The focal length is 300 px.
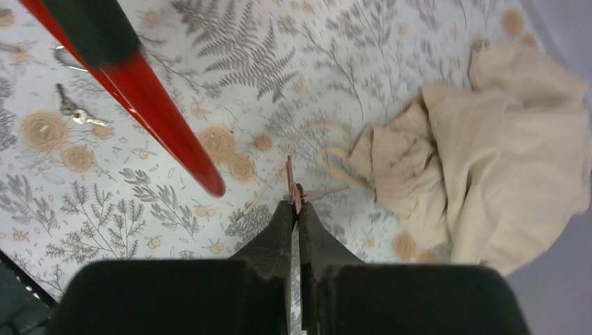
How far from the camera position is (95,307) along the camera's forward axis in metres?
0.031

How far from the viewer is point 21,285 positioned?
12.25 inches

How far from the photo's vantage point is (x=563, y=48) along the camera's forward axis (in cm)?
45.8

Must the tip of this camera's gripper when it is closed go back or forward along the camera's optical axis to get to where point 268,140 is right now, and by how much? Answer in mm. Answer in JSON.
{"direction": "forward", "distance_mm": 212}

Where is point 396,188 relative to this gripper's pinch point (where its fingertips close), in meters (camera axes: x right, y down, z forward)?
(0.109, 0.001, 0.185)

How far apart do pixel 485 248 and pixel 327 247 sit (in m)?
0.346

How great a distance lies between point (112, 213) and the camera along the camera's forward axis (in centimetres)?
32.8

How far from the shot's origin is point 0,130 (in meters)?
0.302

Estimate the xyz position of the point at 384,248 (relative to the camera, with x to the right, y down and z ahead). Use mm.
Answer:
(114, 103, 402)

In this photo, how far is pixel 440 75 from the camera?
40.8 centimetres

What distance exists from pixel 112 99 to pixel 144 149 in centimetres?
6.1

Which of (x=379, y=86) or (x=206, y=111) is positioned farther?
(x=379, y=86)

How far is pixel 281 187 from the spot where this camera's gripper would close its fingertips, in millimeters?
219

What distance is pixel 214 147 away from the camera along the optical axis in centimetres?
34.8

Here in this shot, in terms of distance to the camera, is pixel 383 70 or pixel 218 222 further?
pixel 383 70

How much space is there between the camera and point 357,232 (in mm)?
392

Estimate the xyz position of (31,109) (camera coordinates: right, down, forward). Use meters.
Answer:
(-0.275, -0.063, 0.306)

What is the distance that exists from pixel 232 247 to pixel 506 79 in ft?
1.350

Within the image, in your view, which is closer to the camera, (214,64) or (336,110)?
(214,64)

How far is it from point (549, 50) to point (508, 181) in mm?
270

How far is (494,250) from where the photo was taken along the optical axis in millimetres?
360

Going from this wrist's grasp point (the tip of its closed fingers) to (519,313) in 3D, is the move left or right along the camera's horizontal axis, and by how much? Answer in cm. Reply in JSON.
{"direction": "right", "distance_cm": 2.3}

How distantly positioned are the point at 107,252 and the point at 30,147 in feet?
0.437

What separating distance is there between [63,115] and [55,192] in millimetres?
82

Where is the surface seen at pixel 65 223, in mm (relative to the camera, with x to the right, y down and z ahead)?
(-249, 56, 318)
